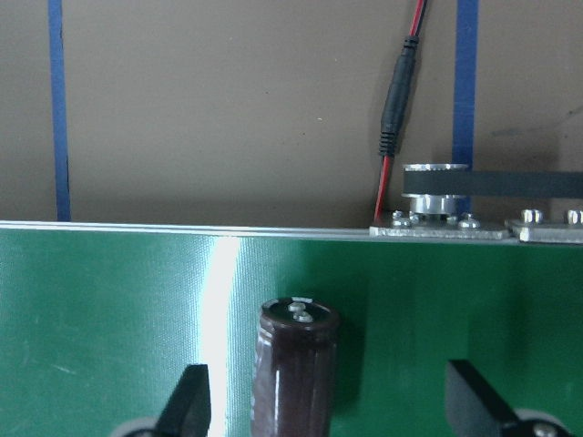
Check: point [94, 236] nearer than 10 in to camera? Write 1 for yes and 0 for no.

1

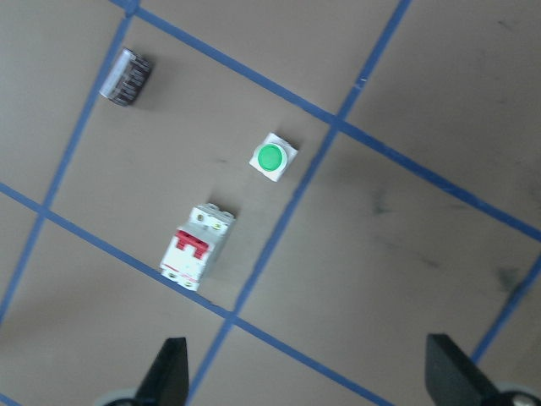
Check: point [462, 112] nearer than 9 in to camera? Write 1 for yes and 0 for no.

0

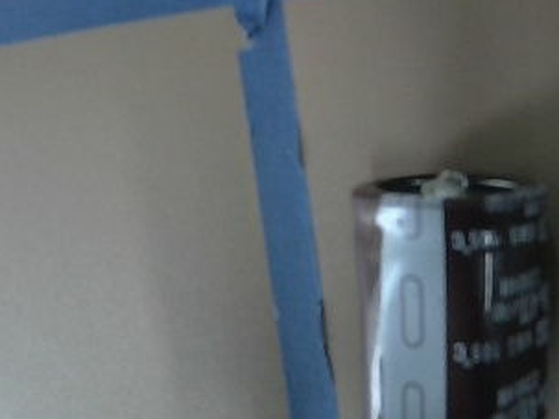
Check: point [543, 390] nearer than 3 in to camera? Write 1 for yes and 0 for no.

0

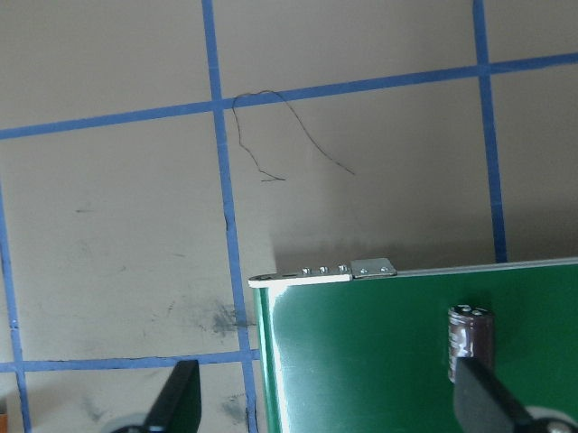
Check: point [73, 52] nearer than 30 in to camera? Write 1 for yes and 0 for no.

1

